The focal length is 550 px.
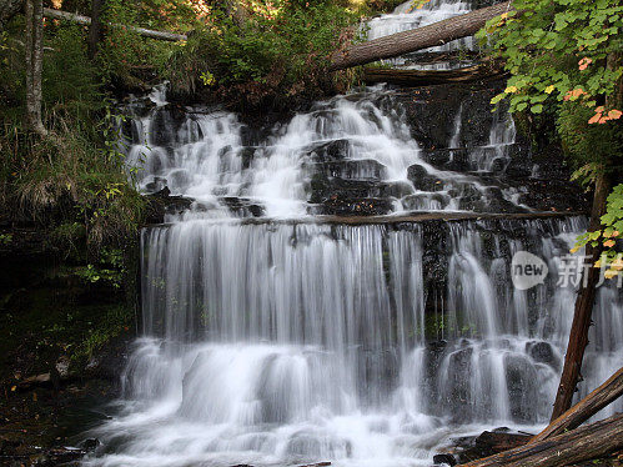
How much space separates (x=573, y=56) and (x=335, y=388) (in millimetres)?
4762

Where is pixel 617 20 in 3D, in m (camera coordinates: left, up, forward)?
(-2.18, 1.51, 4.15)

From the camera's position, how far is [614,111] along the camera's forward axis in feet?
14.6

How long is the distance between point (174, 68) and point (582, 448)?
1036 centimetres

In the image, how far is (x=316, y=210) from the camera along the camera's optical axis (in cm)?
896

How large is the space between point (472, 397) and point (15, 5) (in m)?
10.1

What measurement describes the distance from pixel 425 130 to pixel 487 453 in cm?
679

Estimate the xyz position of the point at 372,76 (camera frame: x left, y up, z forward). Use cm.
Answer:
(-130, 334, 1217)

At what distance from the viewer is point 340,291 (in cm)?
749

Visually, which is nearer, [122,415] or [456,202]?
[122,415]

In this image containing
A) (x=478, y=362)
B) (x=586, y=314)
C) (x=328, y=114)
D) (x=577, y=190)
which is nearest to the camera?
(x=586, y=314)

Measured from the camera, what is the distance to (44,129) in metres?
8.03

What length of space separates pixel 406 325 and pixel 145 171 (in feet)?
18.4

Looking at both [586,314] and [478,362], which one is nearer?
[586,314]

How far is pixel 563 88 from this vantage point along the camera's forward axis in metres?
4.45

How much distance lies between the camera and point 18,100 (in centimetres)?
849

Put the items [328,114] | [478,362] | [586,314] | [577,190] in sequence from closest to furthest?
[586,314] → [478,362] → [577,190] → [328,114]

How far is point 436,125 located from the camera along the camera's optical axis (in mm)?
10790

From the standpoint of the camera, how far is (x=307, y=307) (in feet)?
24.8

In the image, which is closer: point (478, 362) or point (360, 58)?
point (478, 362)

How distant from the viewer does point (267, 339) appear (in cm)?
759

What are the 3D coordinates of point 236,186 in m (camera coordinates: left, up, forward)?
(1.35, 0.83, 9.93)

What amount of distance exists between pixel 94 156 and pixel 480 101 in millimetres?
7083
